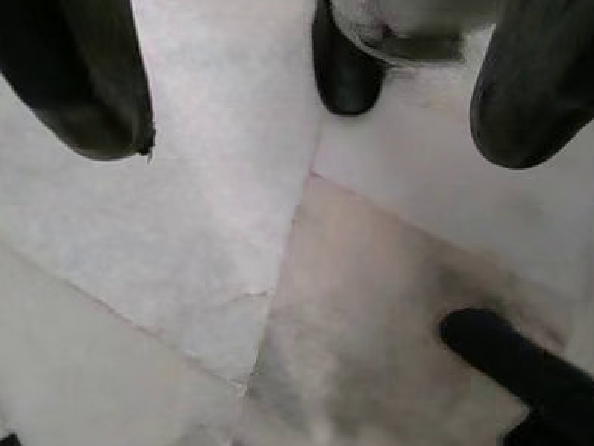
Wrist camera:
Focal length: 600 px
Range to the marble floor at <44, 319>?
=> 60.8 cm
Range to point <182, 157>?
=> 60.4 cm
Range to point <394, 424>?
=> 62.9 cm
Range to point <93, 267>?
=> 60.7 cm
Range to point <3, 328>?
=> 60.7 cm
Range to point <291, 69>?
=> 60.4 cm
